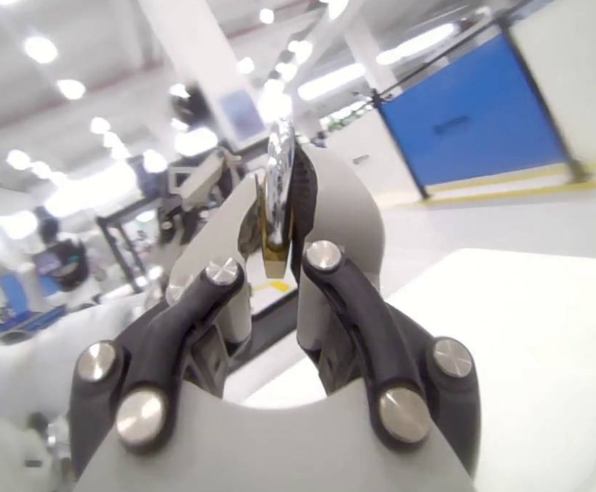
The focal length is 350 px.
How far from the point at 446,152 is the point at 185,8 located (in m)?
2.520

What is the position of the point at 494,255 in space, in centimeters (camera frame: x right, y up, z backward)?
(36.6, -1.8, -67.0)

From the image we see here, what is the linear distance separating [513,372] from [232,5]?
4630 millimetres

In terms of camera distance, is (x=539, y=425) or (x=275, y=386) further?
(x=275, y=386)

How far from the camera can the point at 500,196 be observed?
8.736 ft

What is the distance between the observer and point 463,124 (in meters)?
2.735

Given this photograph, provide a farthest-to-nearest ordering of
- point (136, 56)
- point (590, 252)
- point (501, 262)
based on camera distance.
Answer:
1. point (136, 56)
2. point (590, 252)
3. point (501, 262)

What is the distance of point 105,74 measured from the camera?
3991mm

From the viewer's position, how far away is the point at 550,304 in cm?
48.6

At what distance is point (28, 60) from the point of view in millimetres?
3172

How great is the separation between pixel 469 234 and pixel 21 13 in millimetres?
4130

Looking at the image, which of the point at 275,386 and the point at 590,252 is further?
the point at 590,252

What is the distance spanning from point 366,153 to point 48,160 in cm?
467.8

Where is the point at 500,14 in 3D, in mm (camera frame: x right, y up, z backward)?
(1291, 1441, -1973)

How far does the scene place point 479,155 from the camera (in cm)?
279.9

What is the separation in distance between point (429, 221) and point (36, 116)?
15.982 feet

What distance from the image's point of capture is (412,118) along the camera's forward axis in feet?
10.367

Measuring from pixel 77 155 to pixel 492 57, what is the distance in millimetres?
5545

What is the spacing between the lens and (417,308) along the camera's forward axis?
2.137ft

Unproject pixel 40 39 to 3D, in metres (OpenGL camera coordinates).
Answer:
(-2.580, 2.018, -2.977)

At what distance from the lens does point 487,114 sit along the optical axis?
8.219 feet

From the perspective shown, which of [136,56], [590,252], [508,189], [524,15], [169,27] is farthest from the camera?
[136,56]

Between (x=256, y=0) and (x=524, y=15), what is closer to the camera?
(x=524, y=15)
